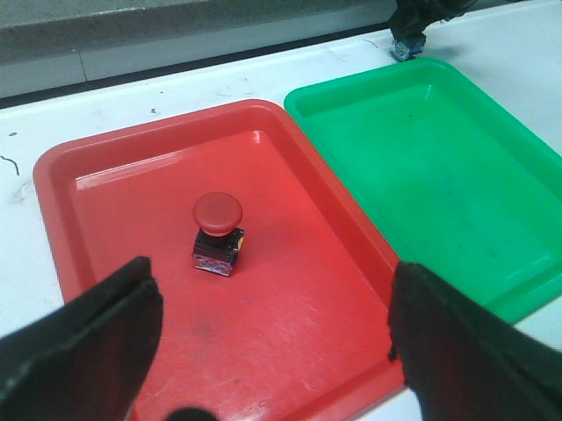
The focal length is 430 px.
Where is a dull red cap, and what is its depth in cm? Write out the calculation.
Position in the image: (217, 212)
Opposite edges: (200, 227), (235, 198)
Apparent size = √((235 − 200)² + (227 − 198)²) = 45 px
Physical size ≈ 3.6 cm
Depth = focal length × physical size ÷ apparent size = 430 × 3.6 ÷ 45 = 34.4 cm
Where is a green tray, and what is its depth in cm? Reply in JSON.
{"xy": [455, 181], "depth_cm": 48.7}
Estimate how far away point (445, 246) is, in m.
0.428
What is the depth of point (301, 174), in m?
0.453
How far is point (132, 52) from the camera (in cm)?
50.9
